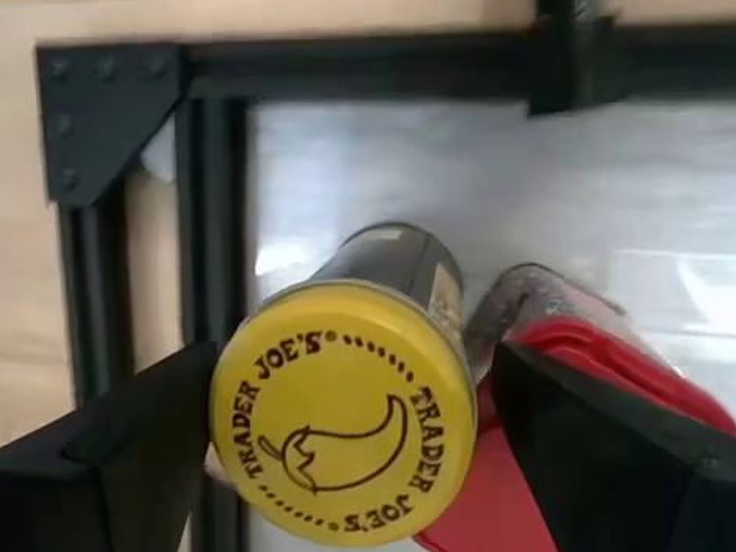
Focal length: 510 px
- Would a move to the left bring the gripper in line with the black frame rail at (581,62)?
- No.
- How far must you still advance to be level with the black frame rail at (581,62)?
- Looks like 5.4 cm.
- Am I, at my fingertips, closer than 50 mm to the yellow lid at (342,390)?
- Yes.
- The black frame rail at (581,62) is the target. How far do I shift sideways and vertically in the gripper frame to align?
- You'd move 6.2 cm to the right and 6.3 cm up.
